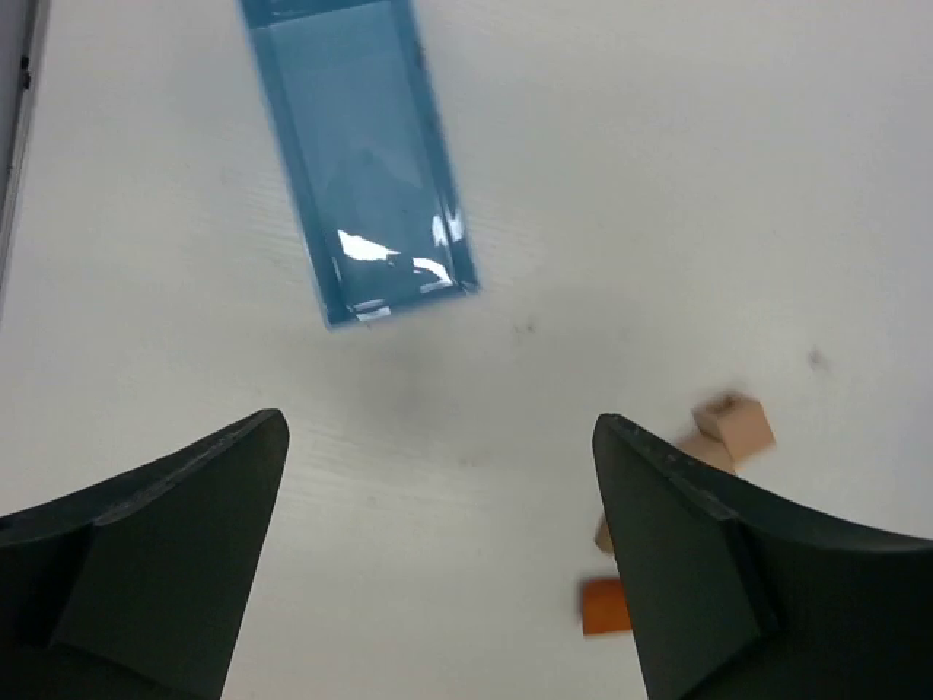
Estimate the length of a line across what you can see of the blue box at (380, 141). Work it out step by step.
Physical size ≈ 9.1 cm
Opposite edges: (284, 165), (440, 128)
Size in pixels = √((440 − 284)² + (165 − 128)²) = 160 px
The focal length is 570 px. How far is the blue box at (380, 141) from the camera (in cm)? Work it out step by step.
Depth = focal length × physical size ÷ size in pixels = 570 × 9.1 ÷ 160 = 32.4 cm
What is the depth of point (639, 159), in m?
0.344
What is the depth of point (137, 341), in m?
0.324
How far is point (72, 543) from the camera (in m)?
0.069
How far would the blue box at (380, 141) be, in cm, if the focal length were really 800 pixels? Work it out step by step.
Depth = focal length × physical size ÷ size in pixels = 800 × 9.1 ÷ 160 = 45.5 cm
